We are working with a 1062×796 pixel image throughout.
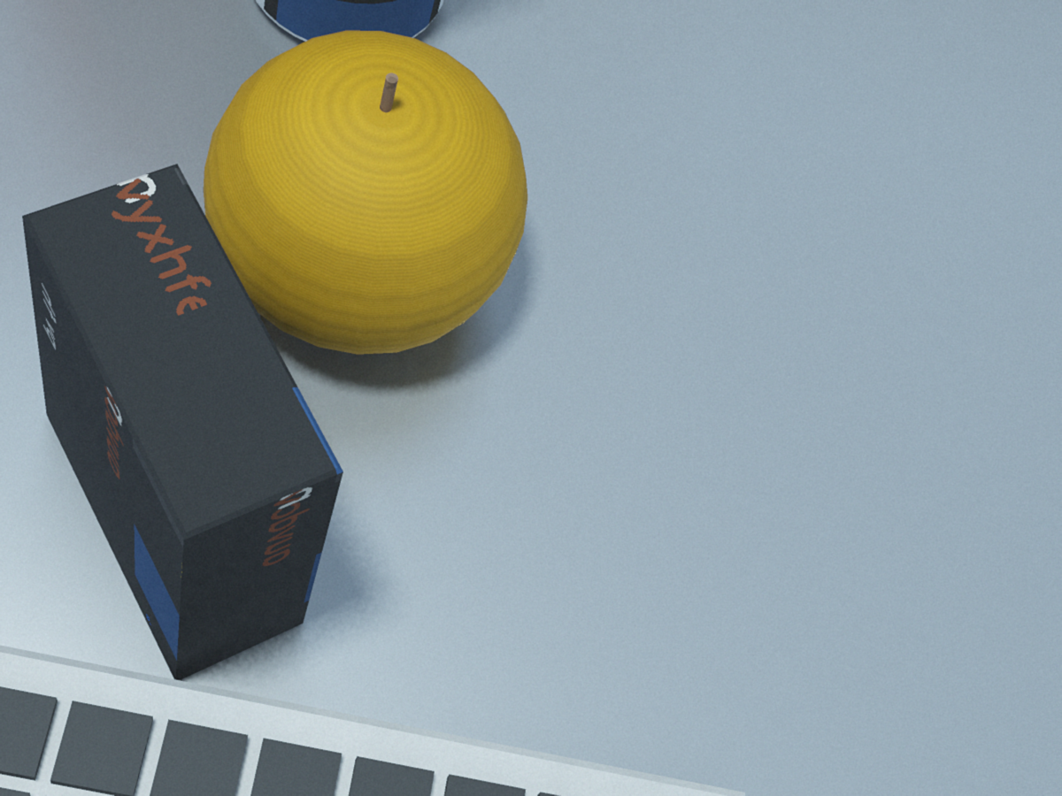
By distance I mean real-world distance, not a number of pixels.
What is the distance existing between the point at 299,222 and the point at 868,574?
15.9 centimetres

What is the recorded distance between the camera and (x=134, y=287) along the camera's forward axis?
29.4 centimetres

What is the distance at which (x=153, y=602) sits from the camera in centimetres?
33.4

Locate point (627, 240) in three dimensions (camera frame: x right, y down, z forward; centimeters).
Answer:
(2.5, -4.0, 42.3)

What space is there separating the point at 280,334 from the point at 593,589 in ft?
0.308

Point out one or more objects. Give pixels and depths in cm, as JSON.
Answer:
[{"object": "box", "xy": [179, 417], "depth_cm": 28.5}]

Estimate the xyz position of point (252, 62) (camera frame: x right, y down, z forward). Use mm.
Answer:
(-71, -85, 423)

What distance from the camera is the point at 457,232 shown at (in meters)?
0.348

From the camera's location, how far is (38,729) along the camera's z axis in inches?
12.78

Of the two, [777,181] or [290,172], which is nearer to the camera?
[290,172]

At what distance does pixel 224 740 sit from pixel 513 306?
0.131 m

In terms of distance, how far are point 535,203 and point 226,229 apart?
3.78 inches

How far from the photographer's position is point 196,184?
15.92 inches

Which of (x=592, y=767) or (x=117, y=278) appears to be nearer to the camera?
(x=117, y=278)

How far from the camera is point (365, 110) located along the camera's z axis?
1.126 feet

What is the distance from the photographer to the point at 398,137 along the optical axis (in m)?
0.343

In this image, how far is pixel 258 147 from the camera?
0.345 meters

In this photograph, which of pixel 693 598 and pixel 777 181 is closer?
pixel 693 598
